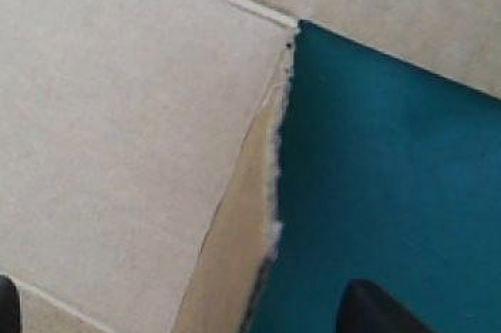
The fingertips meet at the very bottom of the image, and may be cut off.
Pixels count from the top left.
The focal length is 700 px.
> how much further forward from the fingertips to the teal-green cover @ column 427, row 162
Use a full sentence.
Along the gripper's pointing direction, the teal-green cover @ column 427, row 162 lies ahead of the fingertips by 0.048 meters.
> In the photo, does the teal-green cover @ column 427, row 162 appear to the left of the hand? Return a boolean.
False
